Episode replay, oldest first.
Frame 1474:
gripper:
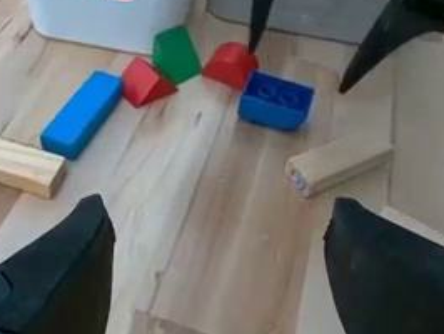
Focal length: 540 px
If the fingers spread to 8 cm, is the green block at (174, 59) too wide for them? no
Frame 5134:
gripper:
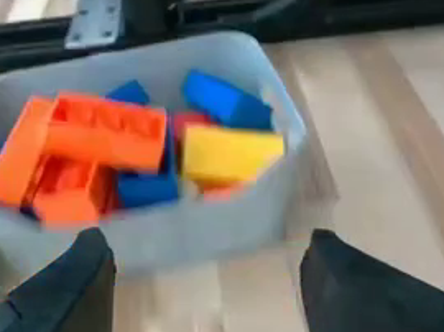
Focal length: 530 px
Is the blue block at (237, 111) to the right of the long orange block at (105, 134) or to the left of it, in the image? right
